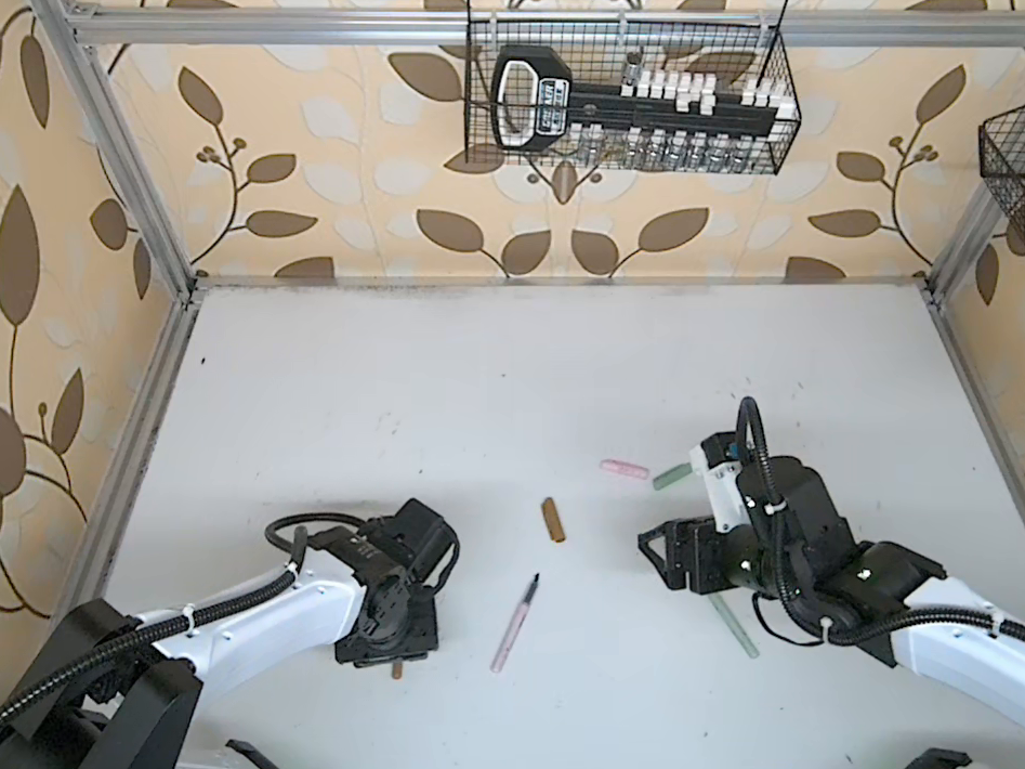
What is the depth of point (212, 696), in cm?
48.7
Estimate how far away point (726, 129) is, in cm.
87.4
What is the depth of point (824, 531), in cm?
63.4
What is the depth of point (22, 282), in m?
0.92
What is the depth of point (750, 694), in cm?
85.6
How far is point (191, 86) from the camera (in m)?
1.01
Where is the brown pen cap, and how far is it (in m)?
(555, 526), 0.957 m
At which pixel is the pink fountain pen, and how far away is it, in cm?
(514, 629), 88.3 cm
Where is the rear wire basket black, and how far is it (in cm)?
(564, 76), 83.0 cm
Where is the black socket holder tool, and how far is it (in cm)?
(644, 119), 85.5 cm
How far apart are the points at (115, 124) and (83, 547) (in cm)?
54.3
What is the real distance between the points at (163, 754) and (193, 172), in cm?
87.0
